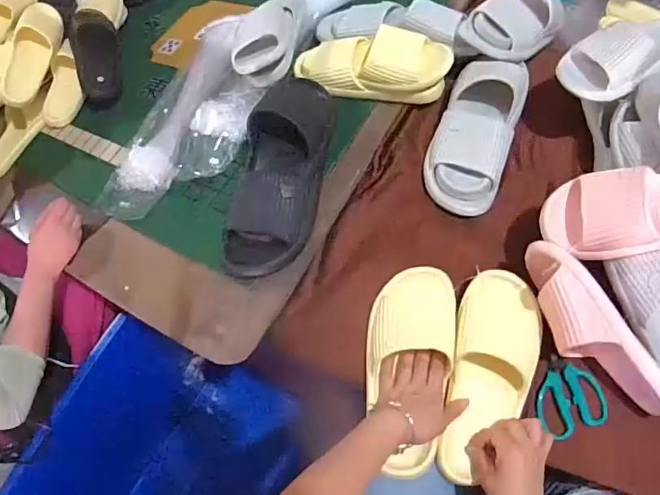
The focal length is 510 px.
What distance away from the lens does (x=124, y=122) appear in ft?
2.926

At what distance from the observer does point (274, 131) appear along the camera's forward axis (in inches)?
26.20

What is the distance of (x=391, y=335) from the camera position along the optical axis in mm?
578

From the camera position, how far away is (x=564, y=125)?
715 millimetres

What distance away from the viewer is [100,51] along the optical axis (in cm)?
89.6

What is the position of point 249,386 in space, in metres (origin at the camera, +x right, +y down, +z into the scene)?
(-0.170, 0.297, 1.035)

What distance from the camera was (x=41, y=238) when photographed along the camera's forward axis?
26.57 inches

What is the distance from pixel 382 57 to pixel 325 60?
106 millimetres

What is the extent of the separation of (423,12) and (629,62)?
341 millimetres

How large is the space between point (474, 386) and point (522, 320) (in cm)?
9.9

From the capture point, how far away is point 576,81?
609 mm

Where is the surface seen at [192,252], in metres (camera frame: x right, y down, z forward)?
(-0.190, 0.007, 0.680)

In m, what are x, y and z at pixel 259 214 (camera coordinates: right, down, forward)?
(-0.093, -0.043, 0.658)

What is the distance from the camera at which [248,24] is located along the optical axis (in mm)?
782

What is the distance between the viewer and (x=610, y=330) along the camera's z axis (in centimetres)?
48.3

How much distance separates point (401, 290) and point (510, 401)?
189 millimetres
